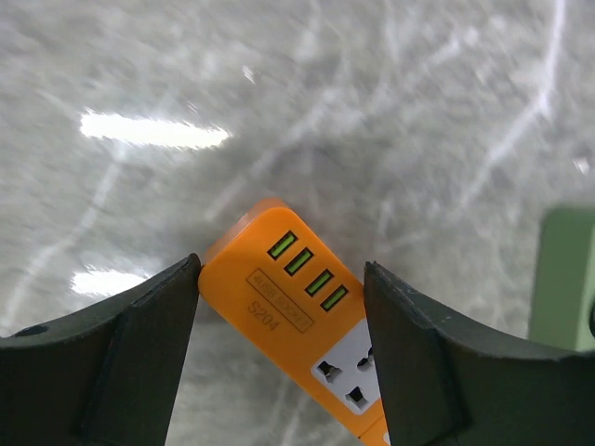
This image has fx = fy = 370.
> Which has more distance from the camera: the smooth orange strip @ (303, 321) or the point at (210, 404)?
The point at (210, 404).
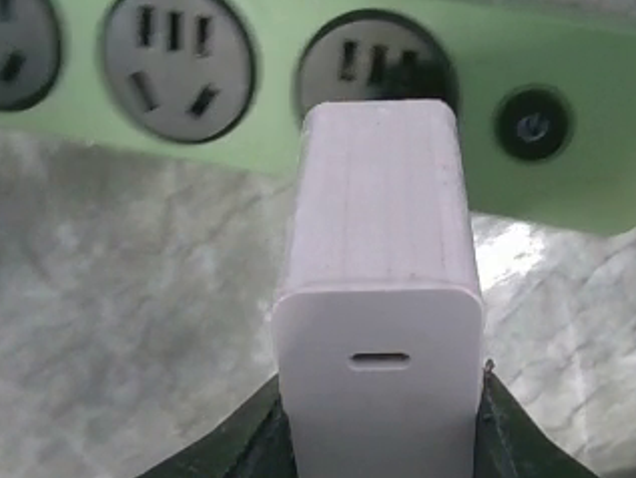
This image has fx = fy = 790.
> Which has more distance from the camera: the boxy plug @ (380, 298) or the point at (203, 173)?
The point at (203, 173).
